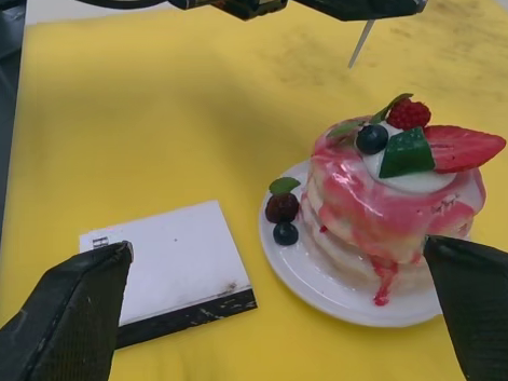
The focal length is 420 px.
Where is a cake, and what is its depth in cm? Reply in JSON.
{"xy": [393, 180], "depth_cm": 18.4}
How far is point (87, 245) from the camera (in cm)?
23.9
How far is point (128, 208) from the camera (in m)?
0.264
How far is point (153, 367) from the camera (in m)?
0.202
